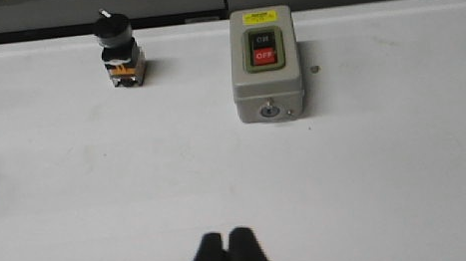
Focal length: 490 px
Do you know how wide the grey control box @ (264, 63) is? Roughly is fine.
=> 6 cm
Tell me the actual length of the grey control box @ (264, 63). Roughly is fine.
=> 11 cm
